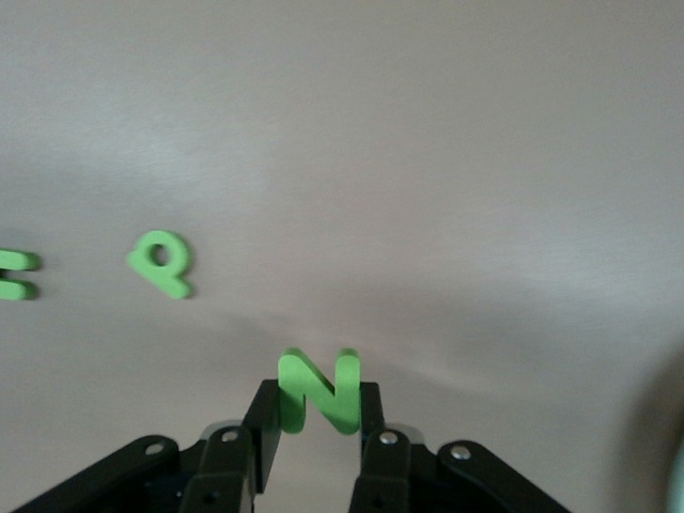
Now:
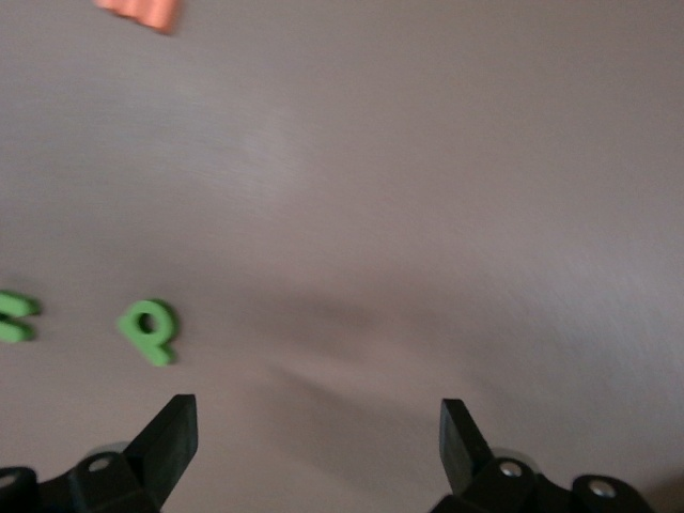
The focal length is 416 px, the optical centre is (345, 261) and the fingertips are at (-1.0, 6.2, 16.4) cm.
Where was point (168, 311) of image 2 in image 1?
[180, 240]
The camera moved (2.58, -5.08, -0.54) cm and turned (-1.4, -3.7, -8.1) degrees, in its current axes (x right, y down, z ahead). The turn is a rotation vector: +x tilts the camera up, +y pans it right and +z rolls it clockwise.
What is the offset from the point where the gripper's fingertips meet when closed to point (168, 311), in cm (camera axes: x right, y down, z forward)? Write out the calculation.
In image 1: (180, 240)
Lens distortion: small
Corrected for the turn = (180, 240) rotated by (1.4, 3.7, 8.1) degrees = (215, 210)
Shift in y = 210 − 311 = -101 px
Pixels from centre = 210 − 261 = -51 px
Depth = (focal length × move down − pixels from centre × move ahead) ÷ shift = (416 × (-5.08) − (-51) × (-0.54)) ÷ (-101) = (-2113.28 − 27.54) ÷ (-101) = -2140.82 ÷ (-101) = 21.2 cm
Right of the camera = (x − centre x) × depth ÷ focal length = (168 − 345) × 21.2 ÷ 416 = -9.0 cm
Down from the camera = (y − centre y) × depth ÷ focal length = (311 − 261) × 21.2 ÷ 416 = 2.5 cm
Offset = (right, down, depth) − fingertips = (-9.0, 2.5, 21.2) − (-1.0, 6.2, 16.4) = (-8.0, -3.7, 4.8) cm
Between the fingers? no
